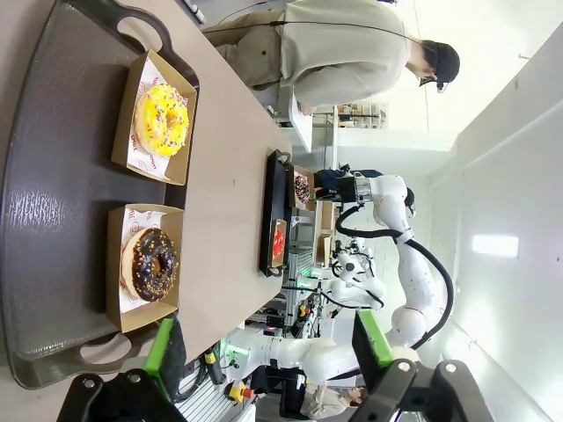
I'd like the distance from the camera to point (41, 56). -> approx. 21.1 cm
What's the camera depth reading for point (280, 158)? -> approx. 101.2 cm
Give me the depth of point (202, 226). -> approx. 58.9 cm
